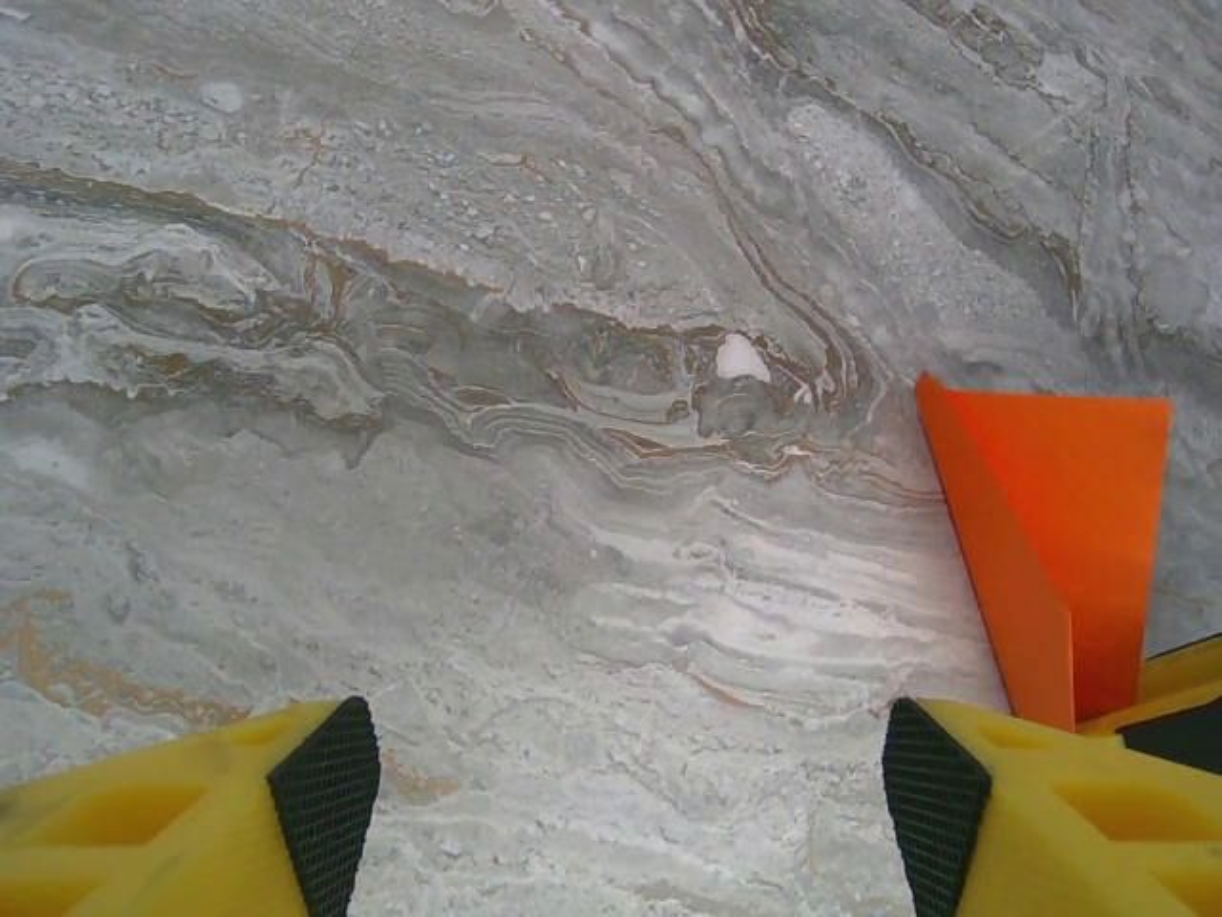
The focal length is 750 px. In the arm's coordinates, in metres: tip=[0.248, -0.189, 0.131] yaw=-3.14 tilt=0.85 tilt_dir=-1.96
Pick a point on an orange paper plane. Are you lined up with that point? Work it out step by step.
Orange paper plane: pixel (1051, 476)
Spot straight below the gripper: (452, 725)
Gap right in the picture ≈ 0.184 m
Gap up in the picture ≈ 0.078 m
Picture right, in the arm's axes = (cos(yaw), sin(yaw)) = (cos(-3.14), sin(-3.14)) = (-1.000, -0.002)
Picture up, in the arm's axes = (-sin(yaw), cos(yaw)) = (0.002, -1.000)
Move = gap right × picture right + gap up × picture up = 0.184 × (-1.000, -0.002) + 0.078 × (0.002, -1.000) = (-0.184, -0.078) m
Goal = tip + move = (0.248, -0.189) + (-0.184, -0.078) = (0.064, -0.267) m
Length of the move = √((-0.184)² + (-0.078)²) = 0.200 m
Lined up (within 0.02 m)? 0.200 ≥ 0.02, so no
